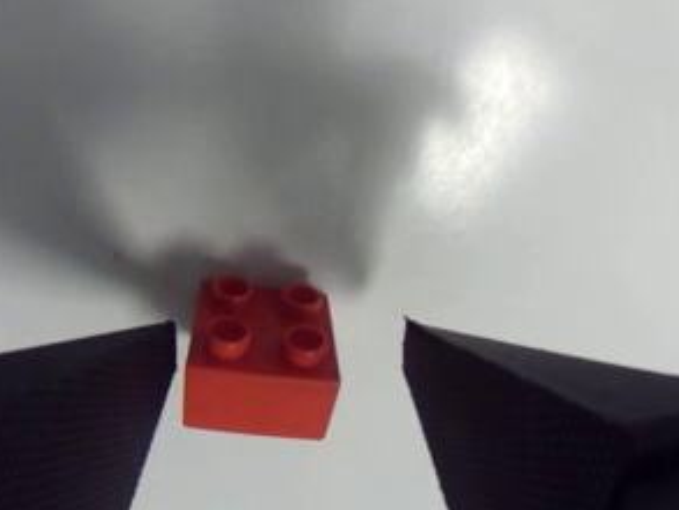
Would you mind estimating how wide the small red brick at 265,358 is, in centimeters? 3.0 centimeters or so.
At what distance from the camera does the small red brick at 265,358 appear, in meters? Approximately 0.103 meters.
